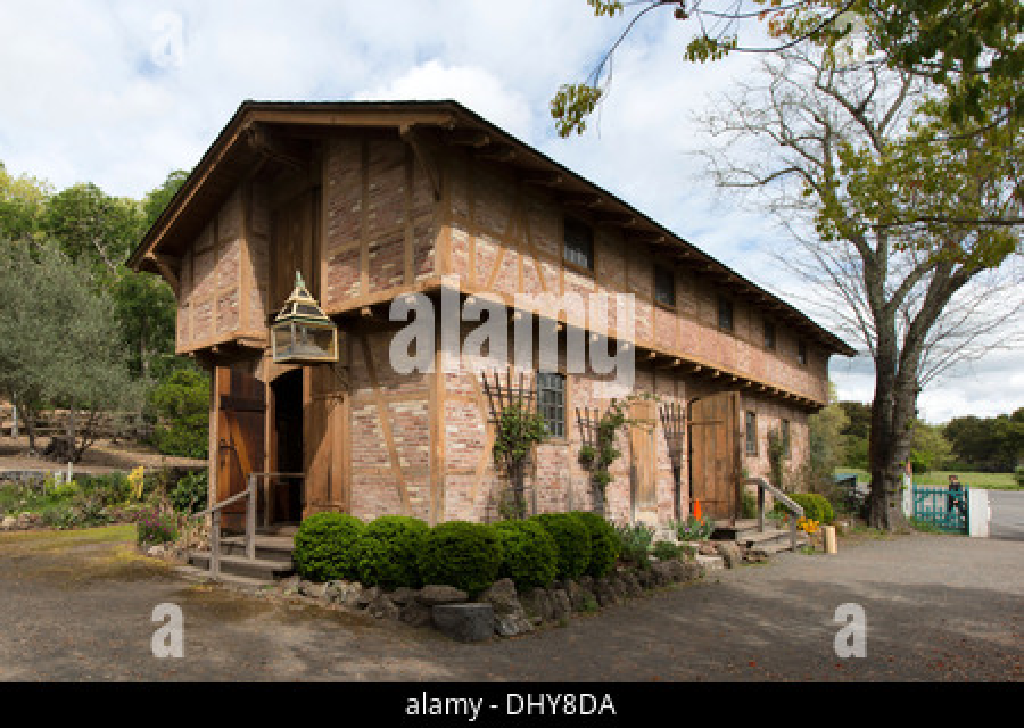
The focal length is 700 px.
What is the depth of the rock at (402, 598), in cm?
826.6
